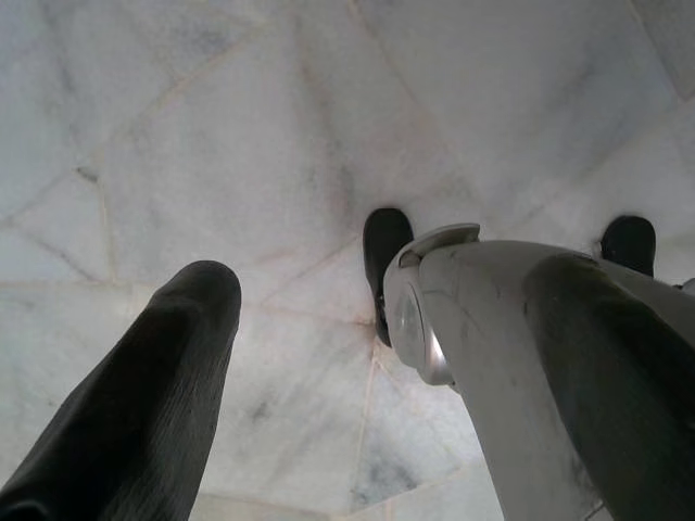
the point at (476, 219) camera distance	585 millimetres
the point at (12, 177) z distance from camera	591 millimetres
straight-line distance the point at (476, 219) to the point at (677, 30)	346 millimetres
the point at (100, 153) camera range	583 millimetres
